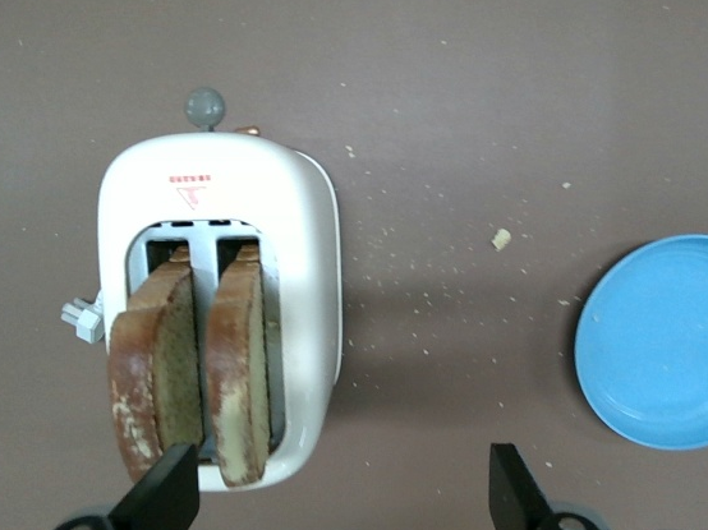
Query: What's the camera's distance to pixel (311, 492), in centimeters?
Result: Around 48.1 centimeters.
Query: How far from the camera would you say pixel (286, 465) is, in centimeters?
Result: Around 30.6 centimeters.
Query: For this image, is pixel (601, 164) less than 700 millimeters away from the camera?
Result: Yes.
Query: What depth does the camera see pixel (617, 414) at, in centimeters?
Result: Around 44.8 centimeters.
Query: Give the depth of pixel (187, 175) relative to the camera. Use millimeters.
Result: Around 283 millimeters.
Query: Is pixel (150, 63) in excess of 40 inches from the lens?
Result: No.
